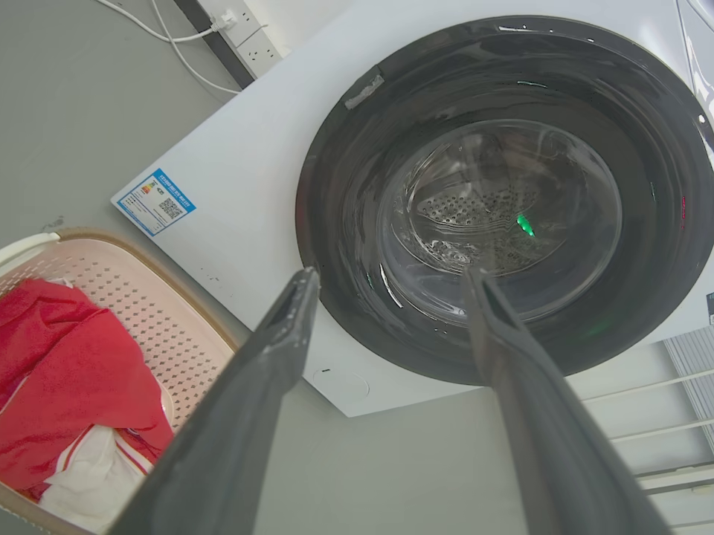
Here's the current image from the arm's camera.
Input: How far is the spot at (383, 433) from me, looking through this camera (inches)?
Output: I'd say 36.6 inches.
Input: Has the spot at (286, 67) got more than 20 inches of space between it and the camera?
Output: Nope.
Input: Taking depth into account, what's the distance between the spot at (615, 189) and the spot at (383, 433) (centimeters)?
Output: Just about 78.4 centimeters.
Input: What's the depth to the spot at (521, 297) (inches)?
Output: 20.5 inches or so.
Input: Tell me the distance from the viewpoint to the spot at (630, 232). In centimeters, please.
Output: Depth: 39.3 centimeters.
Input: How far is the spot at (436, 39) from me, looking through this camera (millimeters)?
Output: Depth: 323 millimeters.
